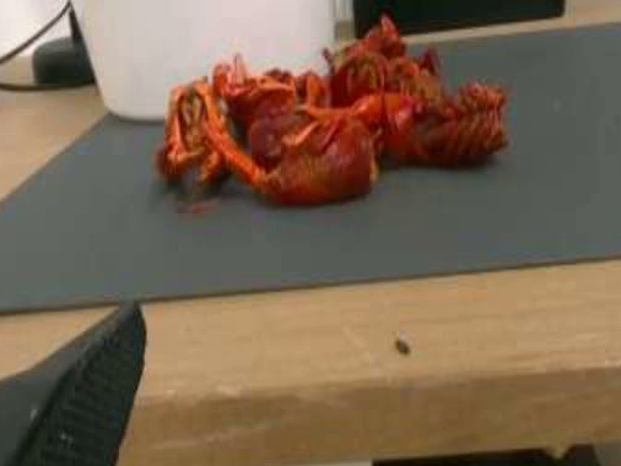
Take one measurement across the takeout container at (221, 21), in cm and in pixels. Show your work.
True size: about 18.5 cm
Endpoints: (84, 38), (335, 7)
Size in pixels = sqrt((335 - 84)^2 + (38 - 7)^2) = 253 px
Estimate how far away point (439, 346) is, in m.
0.18
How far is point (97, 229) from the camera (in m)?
0.29
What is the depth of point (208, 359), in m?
0.19
